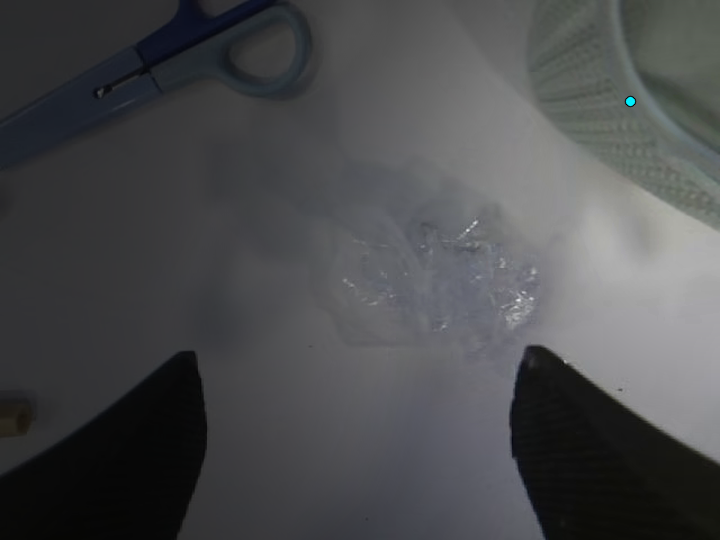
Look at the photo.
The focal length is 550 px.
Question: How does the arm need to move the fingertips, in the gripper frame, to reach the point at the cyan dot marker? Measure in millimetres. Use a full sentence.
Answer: Along the gripper's own axes, the point at the cyan dot marker is offset from the fingertips by 58 millimetres to the right, 53 millimetres up and 19 millimetres forward.

